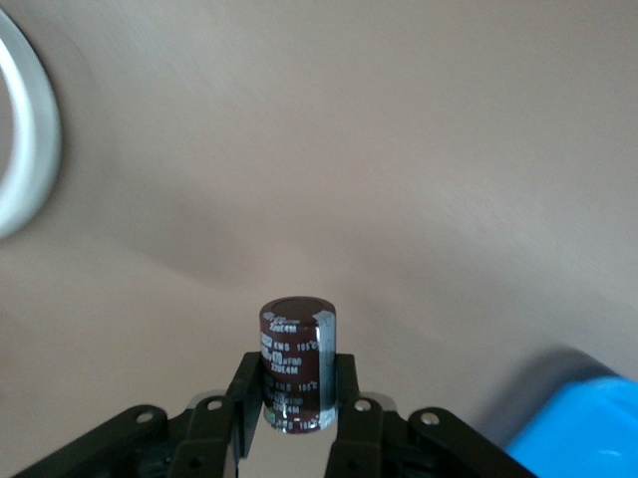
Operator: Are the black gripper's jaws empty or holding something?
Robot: They are holding a small cylinder with printed text on it.
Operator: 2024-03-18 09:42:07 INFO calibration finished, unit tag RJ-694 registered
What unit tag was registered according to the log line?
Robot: The registered unit tag was RJ-694.
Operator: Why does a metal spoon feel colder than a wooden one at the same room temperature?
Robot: Metal conducts heat away from your hand faster than wood does.
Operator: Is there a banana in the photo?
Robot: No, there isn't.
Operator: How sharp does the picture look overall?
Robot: It is somewhat soft and grainy, with the blue object and the white curved object looking blurry.
Operator: So how far away from us is the dark-brown electrolytic capacitor at 296,344 in this picture?
Robot: 0.14 m
